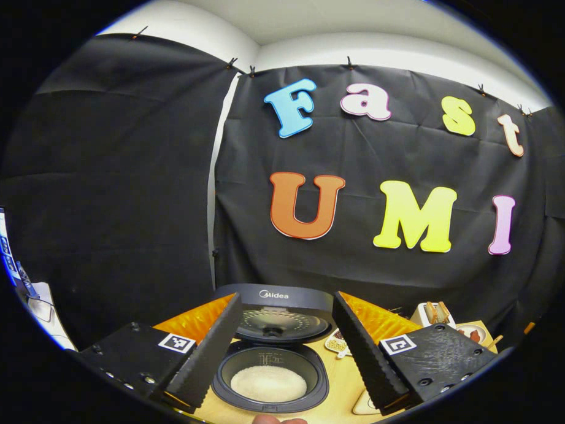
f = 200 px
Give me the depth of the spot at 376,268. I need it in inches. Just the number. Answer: 26.5
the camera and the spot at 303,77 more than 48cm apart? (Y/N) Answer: Y.
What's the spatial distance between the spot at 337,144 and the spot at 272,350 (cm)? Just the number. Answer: 81.7
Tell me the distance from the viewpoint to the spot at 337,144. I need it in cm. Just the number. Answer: 74.3
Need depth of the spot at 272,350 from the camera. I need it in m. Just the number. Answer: 0.324
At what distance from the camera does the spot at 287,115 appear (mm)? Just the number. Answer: 798
